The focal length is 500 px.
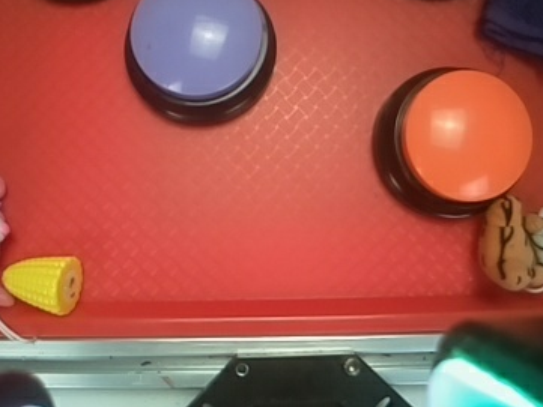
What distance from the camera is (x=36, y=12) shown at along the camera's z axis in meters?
0.291

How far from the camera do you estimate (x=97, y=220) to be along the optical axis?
11.10 inches

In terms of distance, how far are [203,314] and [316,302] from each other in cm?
6.4

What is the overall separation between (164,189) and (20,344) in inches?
4.81

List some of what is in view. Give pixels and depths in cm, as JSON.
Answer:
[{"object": "purple button", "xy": [199, 36], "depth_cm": 26.1}]

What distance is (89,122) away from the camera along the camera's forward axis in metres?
0.287

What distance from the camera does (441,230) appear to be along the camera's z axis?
295mm

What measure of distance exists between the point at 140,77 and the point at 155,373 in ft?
0.547

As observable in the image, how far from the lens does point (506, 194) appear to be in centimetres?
28.1

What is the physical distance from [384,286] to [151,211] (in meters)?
0.142

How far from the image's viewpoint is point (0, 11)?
0.289 meters

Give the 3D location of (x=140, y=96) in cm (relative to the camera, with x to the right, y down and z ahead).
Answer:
(-7.6, -6.3, 29.0)

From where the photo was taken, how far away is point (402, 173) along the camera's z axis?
27.3cm

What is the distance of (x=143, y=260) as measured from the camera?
282mm

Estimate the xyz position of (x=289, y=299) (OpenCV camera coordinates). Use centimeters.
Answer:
(1.1, 5.5, 28.5)
